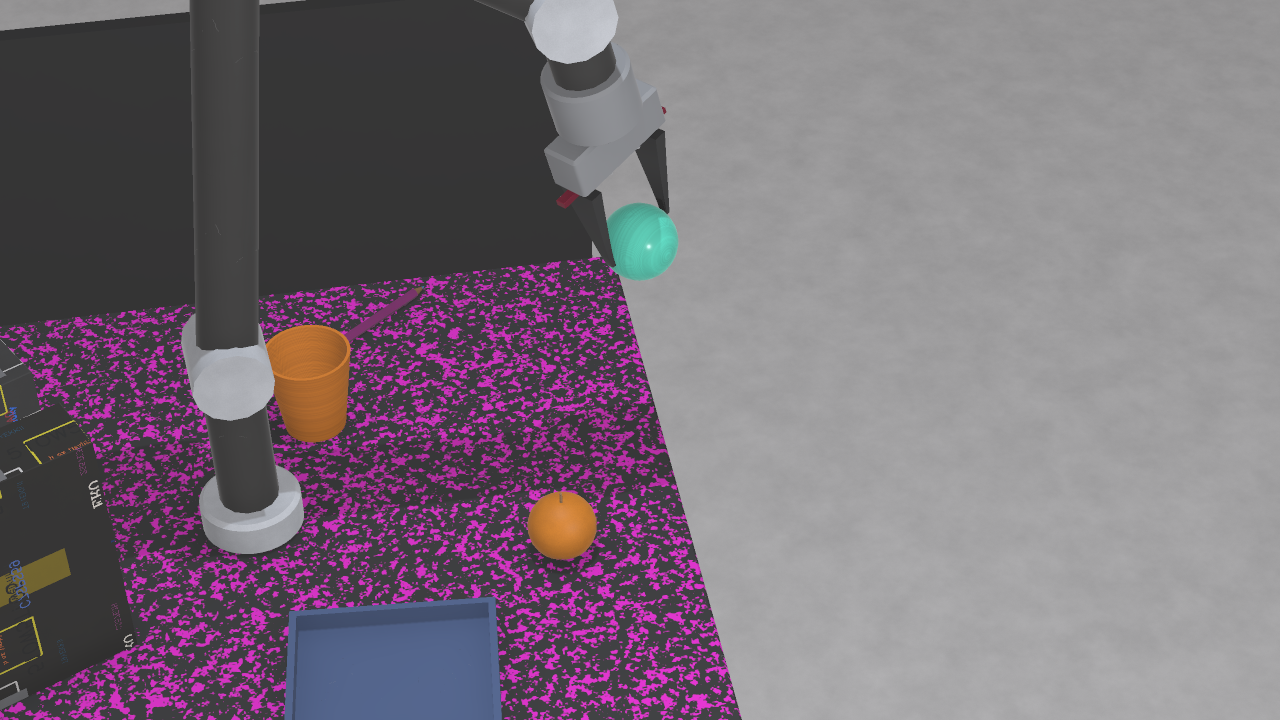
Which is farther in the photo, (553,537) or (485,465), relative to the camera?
(485,465)

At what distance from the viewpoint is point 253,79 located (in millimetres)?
1716

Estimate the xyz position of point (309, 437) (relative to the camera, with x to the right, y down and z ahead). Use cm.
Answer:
(-30.4, 7.1, 208.8)

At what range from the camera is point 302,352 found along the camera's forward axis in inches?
82.74

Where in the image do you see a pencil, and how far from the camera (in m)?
[383,314], 2.226 m

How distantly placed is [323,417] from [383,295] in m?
0.226

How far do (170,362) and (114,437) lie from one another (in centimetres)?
11.4

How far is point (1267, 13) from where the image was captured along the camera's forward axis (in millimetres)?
4019

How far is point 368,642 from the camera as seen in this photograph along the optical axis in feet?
6.212

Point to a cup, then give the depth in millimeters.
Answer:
[311,380], 2031 millimeters

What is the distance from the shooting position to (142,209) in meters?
2.453

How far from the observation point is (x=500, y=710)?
5.942 feet

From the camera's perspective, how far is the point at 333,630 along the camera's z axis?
1.905 m

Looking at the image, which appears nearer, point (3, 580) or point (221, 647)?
point (3, 580)

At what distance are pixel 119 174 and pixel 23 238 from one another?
13.2 centimetres

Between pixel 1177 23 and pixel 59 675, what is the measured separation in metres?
2.702

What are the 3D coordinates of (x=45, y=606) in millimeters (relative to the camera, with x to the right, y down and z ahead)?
(-475, 197, 1815)

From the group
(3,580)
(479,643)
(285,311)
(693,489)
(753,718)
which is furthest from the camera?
(693,489)

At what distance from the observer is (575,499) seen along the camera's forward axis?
6.402ft
